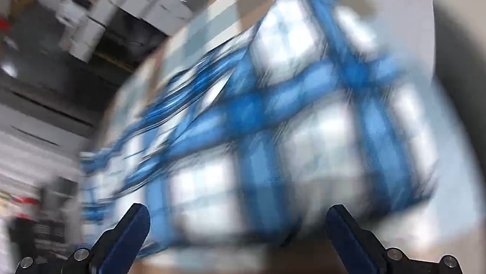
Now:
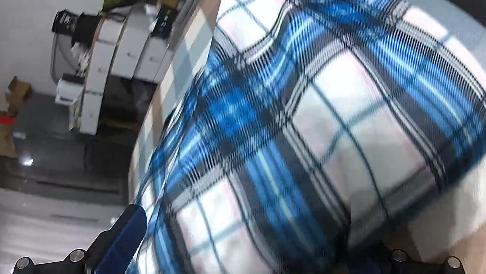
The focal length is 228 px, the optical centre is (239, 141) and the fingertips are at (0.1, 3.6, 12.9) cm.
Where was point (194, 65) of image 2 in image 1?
[210, 39]
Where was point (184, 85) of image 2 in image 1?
[194, 53]
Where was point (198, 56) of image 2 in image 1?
[216, 33]
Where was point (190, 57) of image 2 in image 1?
[209, 30]
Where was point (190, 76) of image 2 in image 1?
[203, 47]
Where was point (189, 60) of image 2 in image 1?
[207, 32]
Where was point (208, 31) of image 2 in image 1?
[235, 15]
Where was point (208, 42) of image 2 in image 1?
[230, 26]
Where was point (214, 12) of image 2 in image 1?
[248, 5]
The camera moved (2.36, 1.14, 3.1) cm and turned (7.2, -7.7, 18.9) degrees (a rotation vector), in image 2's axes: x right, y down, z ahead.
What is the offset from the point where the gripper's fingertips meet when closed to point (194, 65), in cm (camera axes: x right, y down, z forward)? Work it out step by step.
In image 1: (210, 39)
Lens distortion: too large to triangulate
Depth by eye ≈ 30.8 cm
Right of the camera ≈ -6.5 cm
Down from the camera ≈ -10.8 cm
From the fingertips = (right, down, depth) − fingertips = (-6.5, -10.8, 30.8) − (0.1, 3.6, 12.9) = (-6.6, -14.4, 17.9) cm
Would the fingertips close on that exact spot? no
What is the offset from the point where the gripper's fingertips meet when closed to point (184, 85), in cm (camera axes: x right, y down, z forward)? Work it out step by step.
In image 1: (194, 53)
Lens distortion: too large to triangulate
Depth by eye ≈ 32.6 cm
Right of the camera ≈ -8.2 cm
Down from the camera ≈ -8.3 cm
From the fingertips = (right, down, depth) − fingertips = (-8.2, -8.3, 32.6) − (0.1, 3.6, 12.9) = (-8.3, -11.9, 19.7) cm
Would the fingertips close on that exact spot? no
